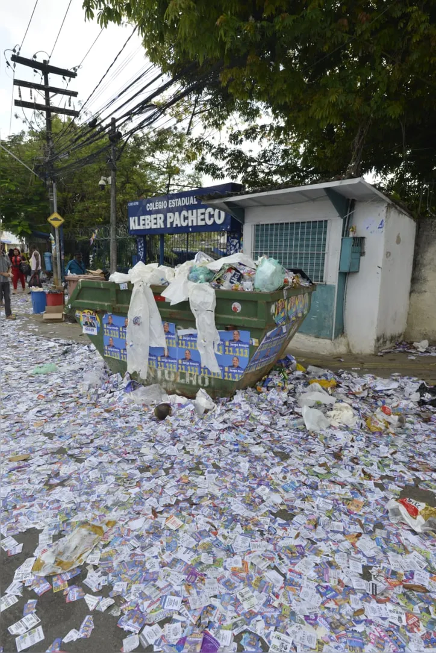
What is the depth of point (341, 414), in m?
3.564
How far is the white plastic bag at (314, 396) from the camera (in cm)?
384.4
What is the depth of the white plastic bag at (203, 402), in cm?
369.5
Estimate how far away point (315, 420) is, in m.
3.475
